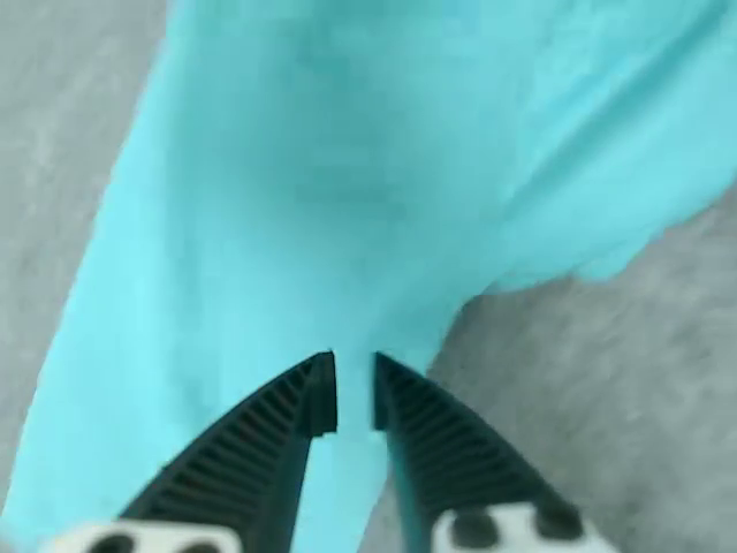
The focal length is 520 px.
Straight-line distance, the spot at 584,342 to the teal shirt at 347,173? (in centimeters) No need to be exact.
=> 10 cm
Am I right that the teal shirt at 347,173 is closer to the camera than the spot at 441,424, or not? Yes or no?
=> no
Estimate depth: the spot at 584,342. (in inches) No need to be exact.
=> 7 in
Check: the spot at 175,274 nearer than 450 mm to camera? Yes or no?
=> yes
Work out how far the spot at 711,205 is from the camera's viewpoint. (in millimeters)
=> 173 mm
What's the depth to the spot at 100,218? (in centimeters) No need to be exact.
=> 21 cm
